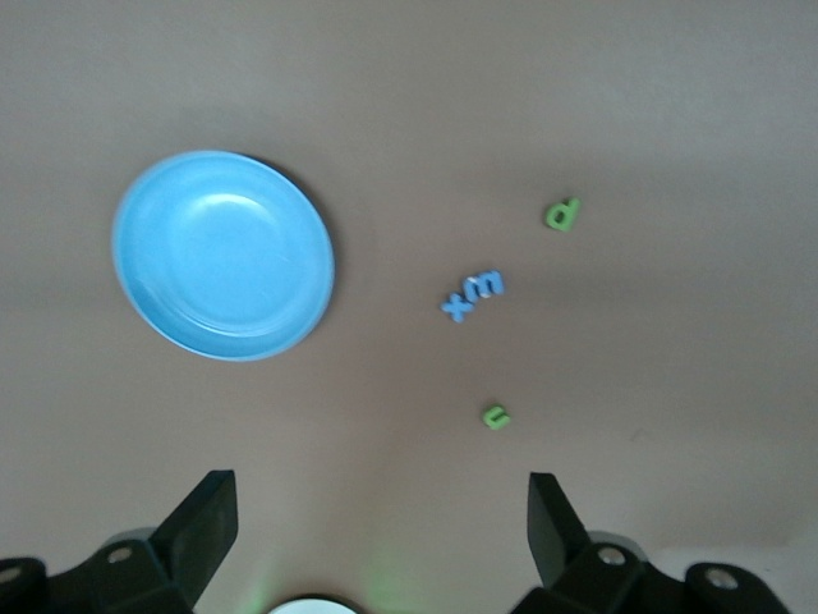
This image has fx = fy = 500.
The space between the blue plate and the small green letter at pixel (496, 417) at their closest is 21.2 centimetres.
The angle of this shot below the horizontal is 70 degrees.
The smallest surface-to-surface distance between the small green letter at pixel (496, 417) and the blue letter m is 12.5 centimetres.
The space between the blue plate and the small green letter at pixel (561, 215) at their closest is 20.5 centimetres.
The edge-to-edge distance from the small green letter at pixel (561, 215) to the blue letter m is 6.4 centimetres.
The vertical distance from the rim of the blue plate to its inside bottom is 2.2 centimetres.
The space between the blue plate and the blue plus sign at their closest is 11.1 centimetres.
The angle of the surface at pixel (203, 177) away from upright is 65 degrees.
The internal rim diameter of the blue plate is 19.1 centimetres.
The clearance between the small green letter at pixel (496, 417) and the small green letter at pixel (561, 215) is 20.1 centimetres.
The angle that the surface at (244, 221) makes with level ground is 0 degrees.
